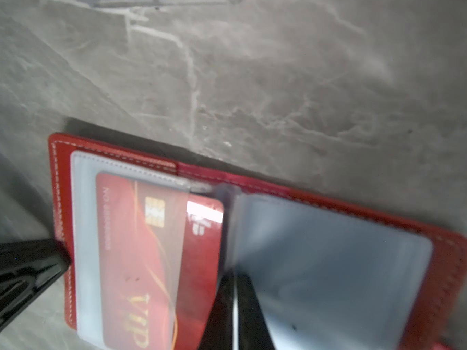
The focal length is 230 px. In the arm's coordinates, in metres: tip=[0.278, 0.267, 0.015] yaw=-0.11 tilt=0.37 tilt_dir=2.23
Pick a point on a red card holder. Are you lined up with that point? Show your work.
Red card holder: pixel (455, 251)
Going straight down, the gripper lands at: (230, 288)
Gap right in the image: about 0.074 m
Gap up in the image: about 0.025 m
Image right, in the arm's axes = (cos(yaw), sin(yaw)) = (cos(-0.11), sin(-0.11)) = (0.994, -0.110)
Image up, in the arm's axes = (-sin(yaw), cos(yaw)) = (0.110, 0.994)
Move = gap right * image right + gap up * image up = 0.074 * (0.994, -0.110) + 0.025 * (0.110, 0.994) = (0.076, 0.017) m
Target = tip + move = (0.278, 0.267) + (0.076, 0.017) = (0.354, 0.284) m
Distance to move = sqrt(0.076^2 + 0.017^2) = 0.078 m
Lined up (within 0.02 m)? 0.078 >= 0.02, so no
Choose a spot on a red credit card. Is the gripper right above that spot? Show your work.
Red credit card: pixel (160, 243)
Going straight down, the gripper lands at: (230, 288)
Gap right in the image: about -0.027 m
Gap up in the image: about 0.018 m
Image right, in the arm's axes = (cos(yaw), sin(yaw)) = (cos(-0.11), sin(-0.11)) = (0.994, -0.110)
Image up, in the arm's axes = (-sin(yaw), cos(yaw)) = (0.110, 0.994)
Move = gap right * image right + gap up * image up = -0.027 * (0.994, -0.110) + 0.018 * (0.110, 0.994) = (-0.025, 0.021) m
Target = tip + move = (0.278, 0.267) + (-0.025, 0.021) = (0.253, 0.288) m
Distance to move = sqrt((-0.025)^2 + 0.021^2) = 0.033 m
Lined up (within 0.02 m)? 0.033 >= 0.02, so no
